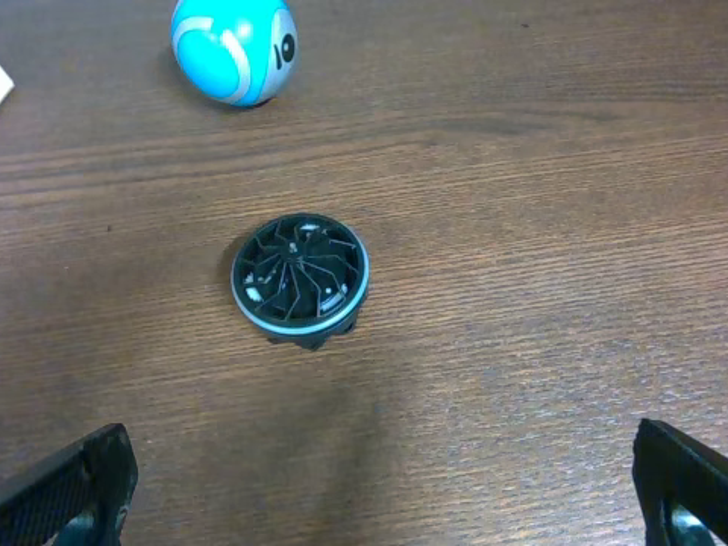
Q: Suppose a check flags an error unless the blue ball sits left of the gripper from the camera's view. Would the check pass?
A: yes
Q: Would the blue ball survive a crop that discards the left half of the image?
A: no
